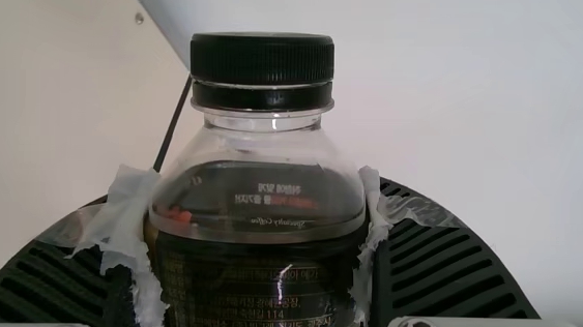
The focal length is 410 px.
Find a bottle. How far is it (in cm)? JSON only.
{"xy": [256, 231], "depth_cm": 9.0}
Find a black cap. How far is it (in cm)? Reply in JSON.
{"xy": [267, 63], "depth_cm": 9.3}
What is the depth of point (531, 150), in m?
0.654
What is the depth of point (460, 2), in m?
0.455
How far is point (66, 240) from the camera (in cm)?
9.3
